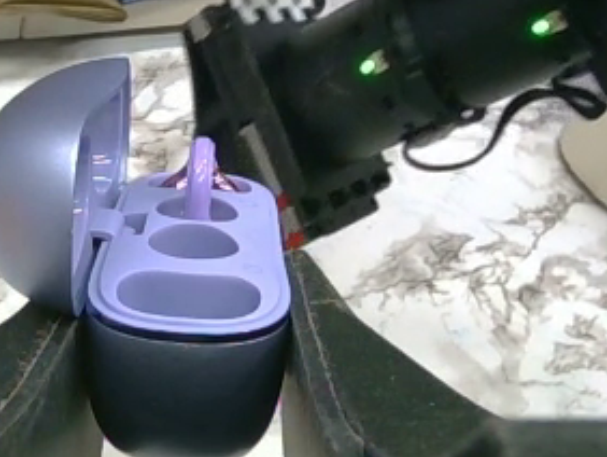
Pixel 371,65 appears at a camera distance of 0.293 meters.
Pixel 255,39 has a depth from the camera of 0.314 meters.
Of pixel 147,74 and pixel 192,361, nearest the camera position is pixel 192,361.
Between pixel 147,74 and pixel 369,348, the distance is 0.454 meters.
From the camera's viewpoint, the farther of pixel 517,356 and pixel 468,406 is pixel 517,356.
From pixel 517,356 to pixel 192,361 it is 0.401 meters.
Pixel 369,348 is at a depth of 0.102 meters.
